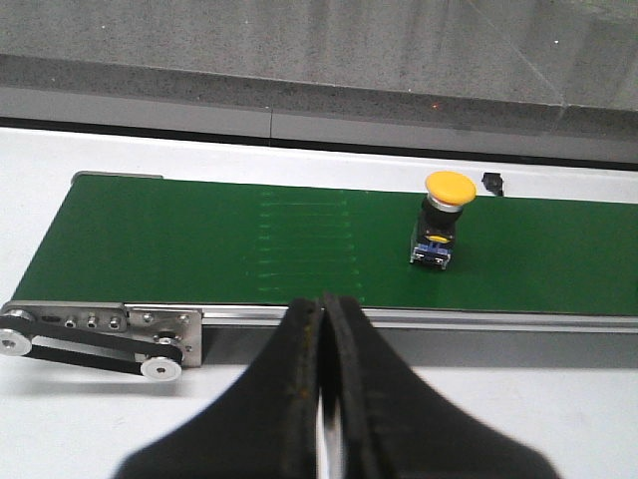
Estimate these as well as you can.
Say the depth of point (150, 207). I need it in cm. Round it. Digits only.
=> 42
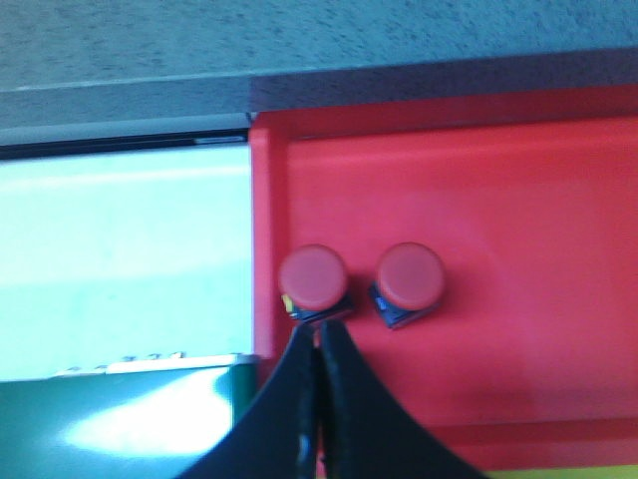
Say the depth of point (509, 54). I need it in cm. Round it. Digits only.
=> 29
